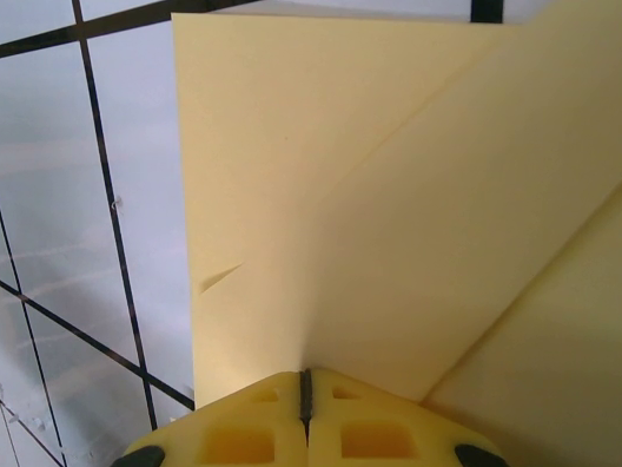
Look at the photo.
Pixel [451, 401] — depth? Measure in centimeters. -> 7.5
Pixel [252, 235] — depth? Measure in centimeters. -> 9.2
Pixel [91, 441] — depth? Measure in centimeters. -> 19.8
